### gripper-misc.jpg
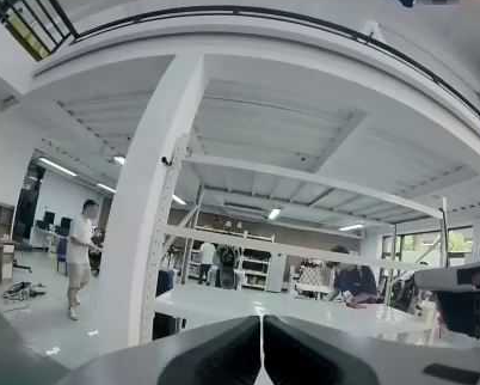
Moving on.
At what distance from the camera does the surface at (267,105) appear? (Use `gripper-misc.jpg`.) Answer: 1.90 m
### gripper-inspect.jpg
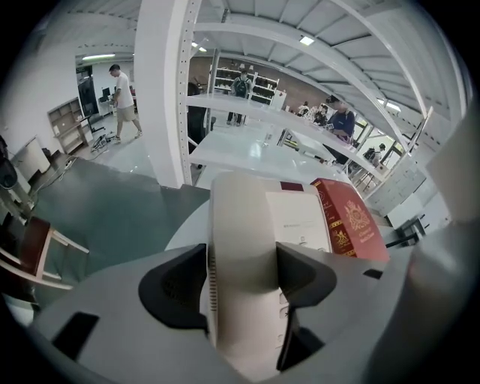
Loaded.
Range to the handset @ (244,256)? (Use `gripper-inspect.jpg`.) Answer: 0.08 m
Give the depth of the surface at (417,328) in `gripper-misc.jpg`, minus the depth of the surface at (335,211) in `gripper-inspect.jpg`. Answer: 0.47 m
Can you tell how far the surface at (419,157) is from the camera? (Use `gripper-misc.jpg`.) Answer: 1.80 m
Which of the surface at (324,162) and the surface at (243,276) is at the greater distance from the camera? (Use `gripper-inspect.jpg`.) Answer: The surface at (324,162)
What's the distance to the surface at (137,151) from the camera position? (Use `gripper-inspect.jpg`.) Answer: 1.90 m
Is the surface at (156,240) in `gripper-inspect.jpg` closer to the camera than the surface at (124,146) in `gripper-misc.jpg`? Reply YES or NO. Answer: YES
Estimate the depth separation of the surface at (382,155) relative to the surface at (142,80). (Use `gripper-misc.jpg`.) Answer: 0.31 m
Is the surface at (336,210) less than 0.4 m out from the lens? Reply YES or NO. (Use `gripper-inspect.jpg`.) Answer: YES
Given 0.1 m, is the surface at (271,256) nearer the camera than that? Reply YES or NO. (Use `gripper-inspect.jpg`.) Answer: YES
